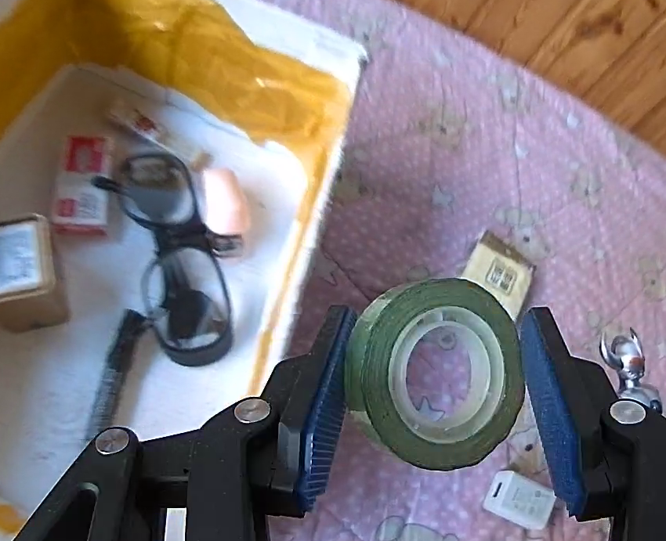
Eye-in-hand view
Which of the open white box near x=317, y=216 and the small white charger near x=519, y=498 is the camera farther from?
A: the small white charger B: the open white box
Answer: A
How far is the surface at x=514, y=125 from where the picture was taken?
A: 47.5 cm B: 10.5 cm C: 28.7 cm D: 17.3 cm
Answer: A
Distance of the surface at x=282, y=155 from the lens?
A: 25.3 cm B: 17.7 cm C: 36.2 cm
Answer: C
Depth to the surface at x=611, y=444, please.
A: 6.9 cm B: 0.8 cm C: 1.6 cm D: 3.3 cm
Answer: A
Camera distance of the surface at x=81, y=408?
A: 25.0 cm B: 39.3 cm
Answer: A
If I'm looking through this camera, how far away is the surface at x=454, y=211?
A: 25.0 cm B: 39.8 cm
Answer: B
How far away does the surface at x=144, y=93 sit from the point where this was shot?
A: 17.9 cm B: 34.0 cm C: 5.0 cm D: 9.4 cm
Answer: B
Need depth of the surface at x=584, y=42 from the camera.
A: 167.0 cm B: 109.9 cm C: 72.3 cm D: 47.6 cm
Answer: D
